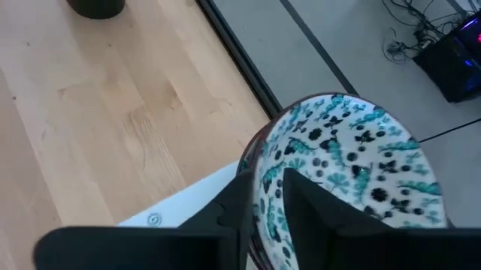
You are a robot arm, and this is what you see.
State whether the top bowl at (353, 157) appears left or right of the gripper. Right.
gripper pushed 5 inches where it points... still short of the top bowl at (353, 157)? Yes or no? No.
